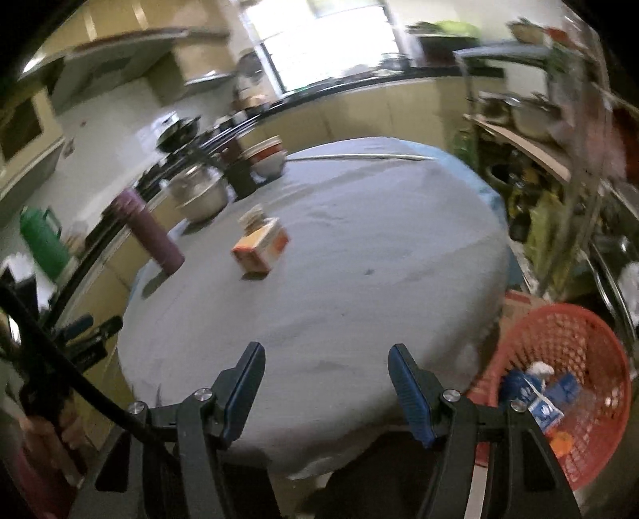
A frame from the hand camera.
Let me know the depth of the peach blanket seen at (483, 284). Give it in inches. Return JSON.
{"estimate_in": null}
Camera distance of pixel (382, 235) (inches)? Return JSON.
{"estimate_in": 13.1}
Tell me the distance from the camera to the round grey-clothed table seen at (344, 280). Give it in inches. Return JSON.
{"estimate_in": 11.9}
